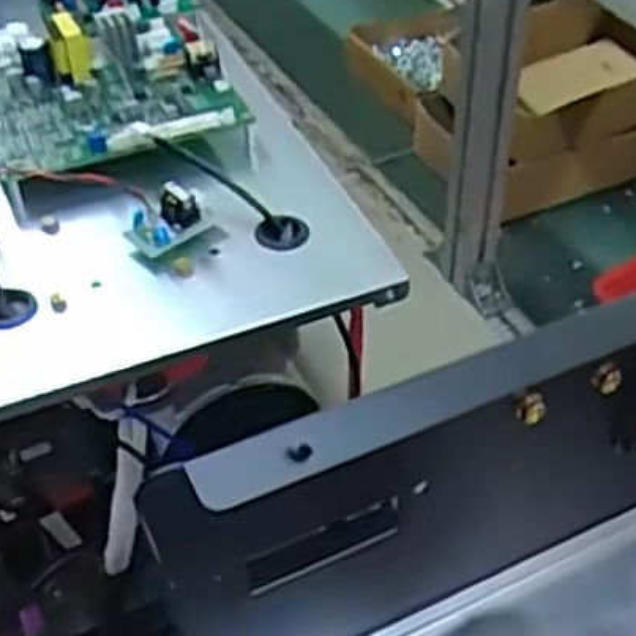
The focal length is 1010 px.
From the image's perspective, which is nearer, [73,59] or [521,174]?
[73,59]

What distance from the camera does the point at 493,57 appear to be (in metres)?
0.88

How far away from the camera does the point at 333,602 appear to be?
14.20 inches

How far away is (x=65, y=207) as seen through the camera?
59.3cm

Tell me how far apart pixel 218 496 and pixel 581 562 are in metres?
0.21

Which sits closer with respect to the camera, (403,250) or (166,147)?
(166,147)

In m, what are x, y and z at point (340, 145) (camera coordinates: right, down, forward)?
(0.030, -0.222, 1.331)

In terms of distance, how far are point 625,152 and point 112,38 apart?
27.41 inches

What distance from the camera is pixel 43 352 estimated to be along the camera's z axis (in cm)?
56.1

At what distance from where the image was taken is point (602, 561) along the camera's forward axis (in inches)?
17.01

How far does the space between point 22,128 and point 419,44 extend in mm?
863

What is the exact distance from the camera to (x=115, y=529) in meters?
0.64

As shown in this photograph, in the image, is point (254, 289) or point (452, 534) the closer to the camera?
point (452, 534)

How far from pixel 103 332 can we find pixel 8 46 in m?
0.23

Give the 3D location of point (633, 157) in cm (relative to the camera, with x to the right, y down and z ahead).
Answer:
(37.5, -19.2, 117.9)

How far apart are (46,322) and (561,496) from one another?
0.30 meters

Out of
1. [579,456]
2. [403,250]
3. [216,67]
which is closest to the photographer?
[579,456]

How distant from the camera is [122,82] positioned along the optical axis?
66.1 cm

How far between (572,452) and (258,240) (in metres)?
0.28

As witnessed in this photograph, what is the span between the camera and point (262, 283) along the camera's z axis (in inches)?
22.32

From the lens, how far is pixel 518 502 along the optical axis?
370mm

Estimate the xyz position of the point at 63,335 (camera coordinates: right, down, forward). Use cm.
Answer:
(-13.3, 1.0, 55.8)

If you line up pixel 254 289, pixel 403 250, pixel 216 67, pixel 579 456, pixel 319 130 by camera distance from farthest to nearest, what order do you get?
pixel 319 130, pixel 403 250, pixel 216 67, pixel 254 289, pixel 579 456
